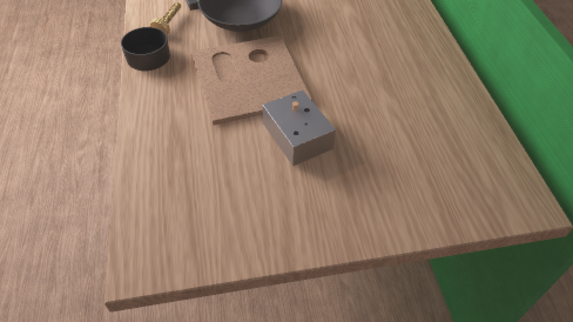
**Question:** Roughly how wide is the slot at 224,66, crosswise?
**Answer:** Approximately 1.5 in.

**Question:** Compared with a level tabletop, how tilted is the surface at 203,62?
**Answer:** Approximately 1°.

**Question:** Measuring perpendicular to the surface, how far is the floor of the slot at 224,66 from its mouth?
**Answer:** Approximately 0.2 in.

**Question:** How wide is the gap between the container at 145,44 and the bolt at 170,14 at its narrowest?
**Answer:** Approximately 0.7 in.

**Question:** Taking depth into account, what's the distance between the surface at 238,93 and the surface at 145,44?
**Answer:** Approximately 9.6 in.

